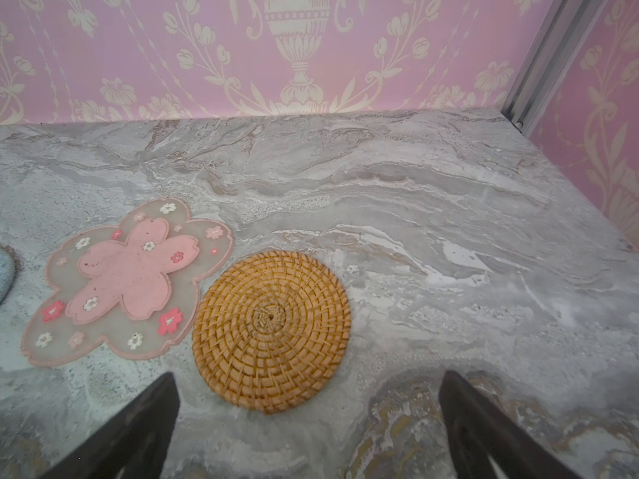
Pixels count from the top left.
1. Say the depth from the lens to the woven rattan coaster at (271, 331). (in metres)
Approx. 0.18 metres
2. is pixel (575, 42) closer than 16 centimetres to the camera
Nope
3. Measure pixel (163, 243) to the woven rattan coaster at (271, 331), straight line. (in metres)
Approx. 0.13 metres
